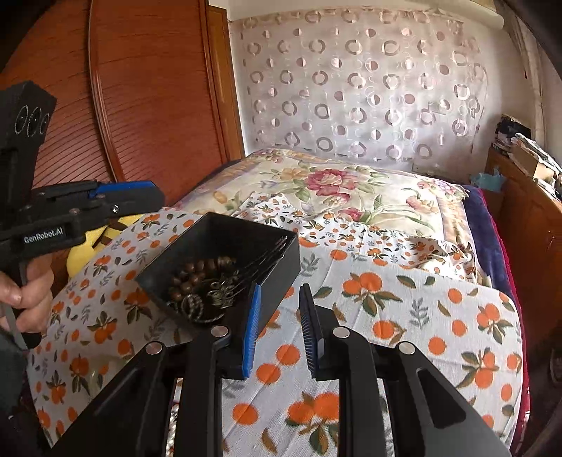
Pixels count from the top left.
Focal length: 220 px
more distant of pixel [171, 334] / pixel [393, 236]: Pixel [393, 236]
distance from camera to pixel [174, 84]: 0.792 m
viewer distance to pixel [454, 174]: 1.412 m
